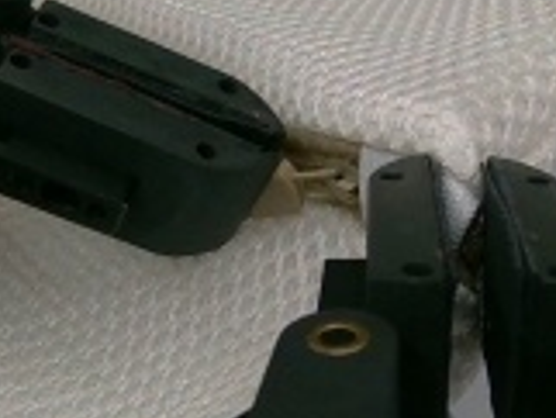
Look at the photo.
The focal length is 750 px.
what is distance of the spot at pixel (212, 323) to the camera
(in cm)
~12.3 centimeters
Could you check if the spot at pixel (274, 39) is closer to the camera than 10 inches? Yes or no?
yes
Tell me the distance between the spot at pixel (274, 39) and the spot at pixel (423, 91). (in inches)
~1.5 inches
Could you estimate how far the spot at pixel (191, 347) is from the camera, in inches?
~4.9 inches
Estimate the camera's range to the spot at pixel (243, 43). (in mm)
~140 millimeters
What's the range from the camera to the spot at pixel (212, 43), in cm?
~14.6 centimeters
